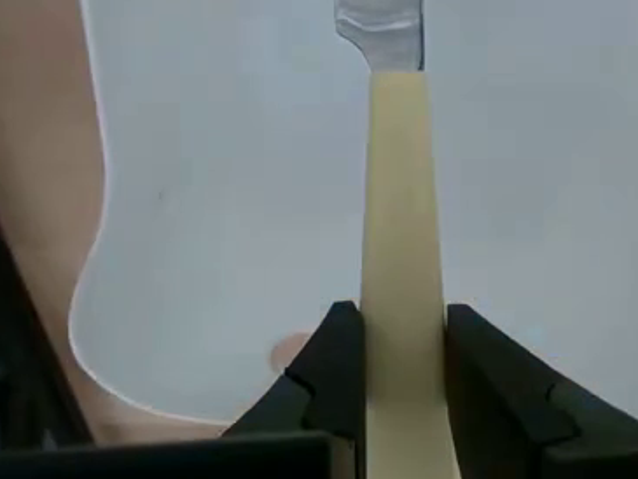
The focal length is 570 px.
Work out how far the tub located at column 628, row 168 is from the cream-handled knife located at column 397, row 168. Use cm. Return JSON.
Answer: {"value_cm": 10.3}
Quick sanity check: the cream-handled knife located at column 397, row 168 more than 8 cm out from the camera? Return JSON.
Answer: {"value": true}
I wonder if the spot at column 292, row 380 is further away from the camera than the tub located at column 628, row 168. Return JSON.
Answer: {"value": false}
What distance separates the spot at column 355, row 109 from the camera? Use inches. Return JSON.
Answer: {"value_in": 6.6}
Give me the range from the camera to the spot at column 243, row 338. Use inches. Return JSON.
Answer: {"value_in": 8.9}
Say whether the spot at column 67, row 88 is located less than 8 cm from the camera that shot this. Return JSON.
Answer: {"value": false}
